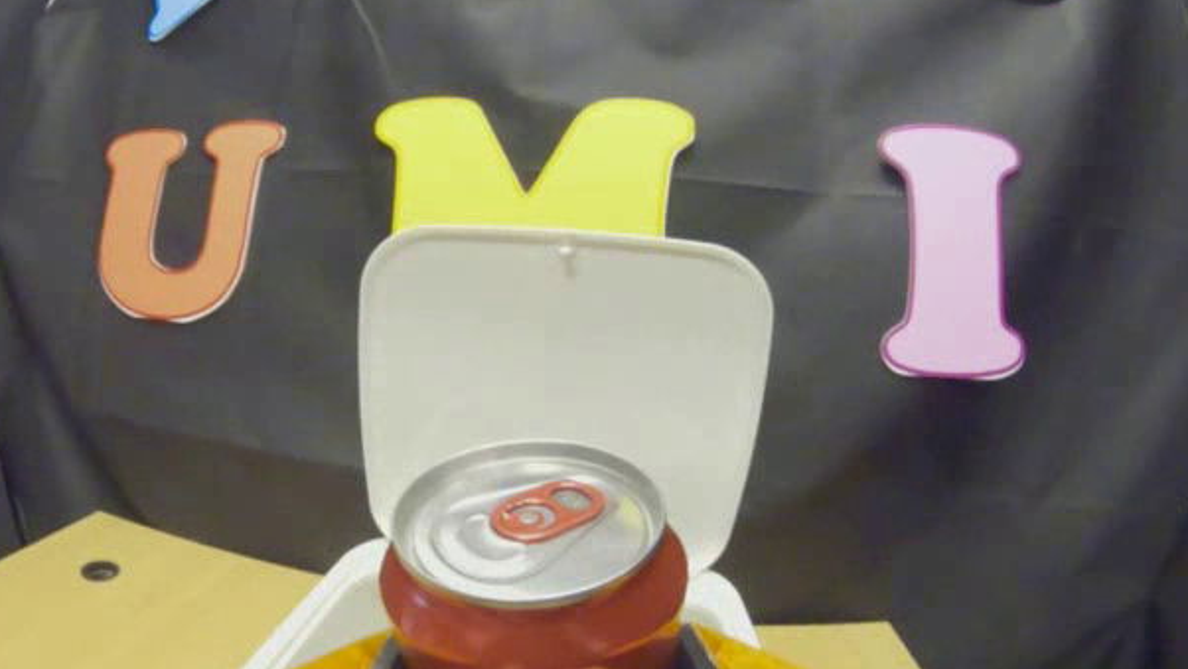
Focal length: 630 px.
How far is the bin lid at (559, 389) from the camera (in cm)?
29.7
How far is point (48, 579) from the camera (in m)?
0.577
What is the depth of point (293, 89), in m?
0.668
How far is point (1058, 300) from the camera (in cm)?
52.3
